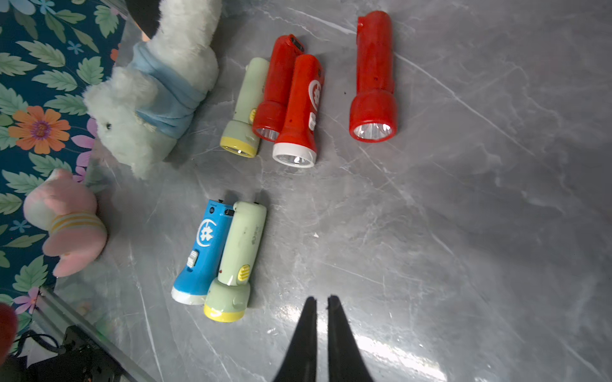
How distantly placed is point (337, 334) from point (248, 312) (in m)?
0.233

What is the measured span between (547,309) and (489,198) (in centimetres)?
7.9

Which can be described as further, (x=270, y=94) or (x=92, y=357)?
(x=92, y=357)

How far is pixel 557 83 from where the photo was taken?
0.556 ft

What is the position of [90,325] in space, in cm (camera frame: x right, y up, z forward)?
(-42.8, -24.7, 40.6)

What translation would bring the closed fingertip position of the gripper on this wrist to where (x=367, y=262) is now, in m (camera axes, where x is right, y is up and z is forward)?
(0.050, -0.019, 0.115)

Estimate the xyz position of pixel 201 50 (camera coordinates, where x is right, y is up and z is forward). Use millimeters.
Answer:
(-161, 178, 300)

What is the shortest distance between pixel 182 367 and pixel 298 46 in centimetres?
42.6

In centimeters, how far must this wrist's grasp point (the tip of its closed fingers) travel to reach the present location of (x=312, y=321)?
1.0

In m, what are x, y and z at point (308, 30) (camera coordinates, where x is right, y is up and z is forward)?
(-0.011, 0.201, 0.295)

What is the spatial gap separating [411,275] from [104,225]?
0.561m

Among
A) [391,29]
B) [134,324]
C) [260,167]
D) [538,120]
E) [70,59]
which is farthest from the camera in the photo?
[70,59]

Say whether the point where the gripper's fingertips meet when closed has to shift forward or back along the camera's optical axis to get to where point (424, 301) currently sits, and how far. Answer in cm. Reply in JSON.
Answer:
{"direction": "forward", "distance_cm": 8.9}

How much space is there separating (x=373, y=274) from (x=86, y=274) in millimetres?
593

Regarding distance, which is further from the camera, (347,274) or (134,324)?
(134,324)

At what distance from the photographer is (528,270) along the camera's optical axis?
159 mm

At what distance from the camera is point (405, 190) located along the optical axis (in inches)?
8.10

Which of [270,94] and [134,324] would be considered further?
[134,324]

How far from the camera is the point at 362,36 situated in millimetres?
219

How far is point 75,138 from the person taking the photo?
0.548 meters

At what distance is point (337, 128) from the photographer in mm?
250

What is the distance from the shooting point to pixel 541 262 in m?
0.157

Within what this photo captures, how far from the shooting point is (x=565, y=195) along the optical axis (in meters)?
0.157

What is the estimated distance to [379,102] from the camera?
19.2cm

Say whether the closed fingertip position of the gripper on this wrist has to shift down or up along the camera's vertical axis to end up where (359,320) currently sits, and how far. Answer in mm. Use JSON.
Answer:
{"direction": "down", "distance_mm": 69}

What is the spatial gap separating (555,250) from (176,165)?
0.479 meters

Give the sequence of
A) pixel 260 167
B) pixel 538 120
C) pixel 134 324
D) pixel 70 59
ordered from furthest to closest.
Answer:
1. pixel 70 59
2. pixel 134 324
3. pixel 260 167
4. pixel 538 120
